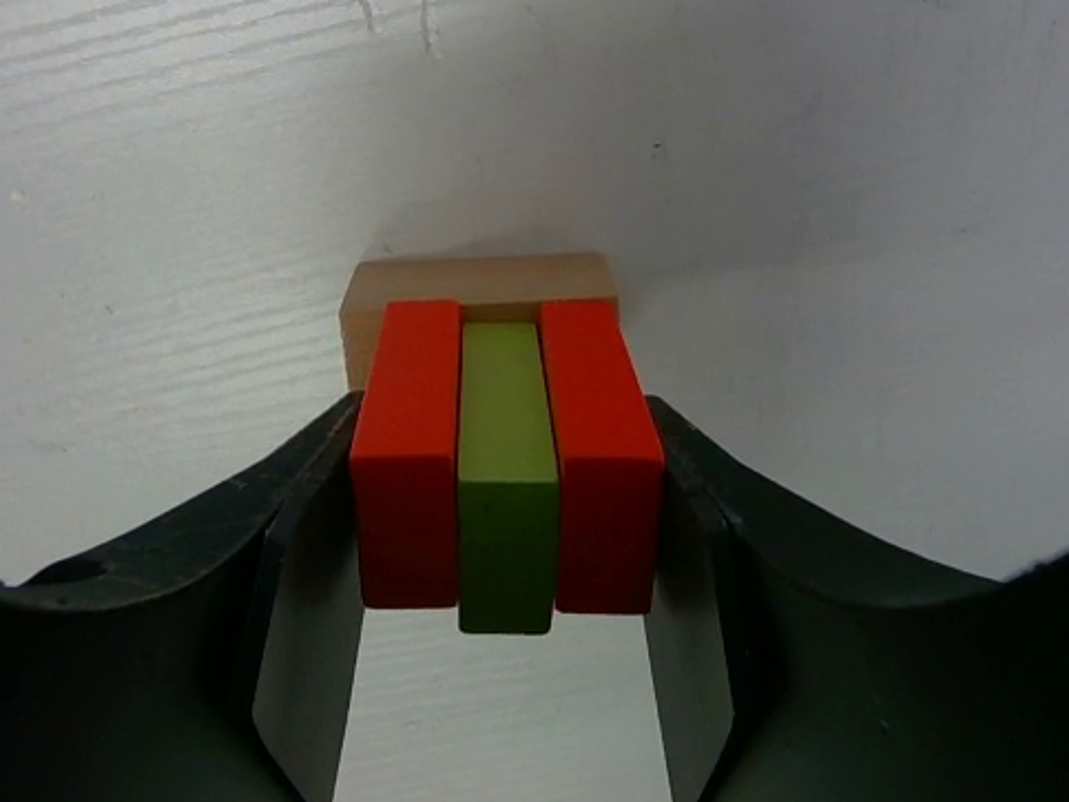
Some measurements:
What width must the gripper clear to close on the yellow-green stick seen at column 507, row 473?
0.012 m
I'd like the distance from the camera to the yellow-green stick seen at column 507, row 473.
0.109 m
